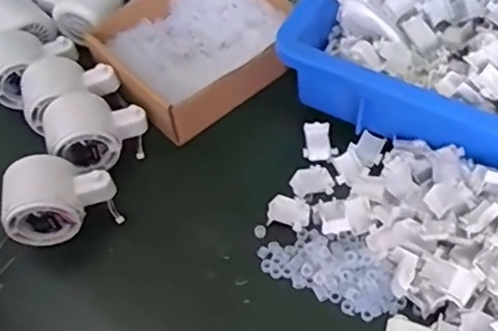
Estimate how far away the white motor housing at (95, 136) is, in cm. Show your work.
Edge pixels: (42, 125), (148, 125)
Real span ≈ 9.2 cm
Span in the image = 148 - 42 = 106 px
Focal length ≈ 590 px
Distance = focal length * real span / span in the image = 590 * 9.2 / 106 = 51.2 cm
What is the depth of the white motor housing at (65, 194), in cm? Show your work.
Edge pixels: (0, 219), (124, 219)
Real span ≈ 10.0 cm
Span in the image = 124 - 0 = 124 px
Distance = focal length * real span / span in the image = 590 * 10.0 / 124 = 47.6 cm
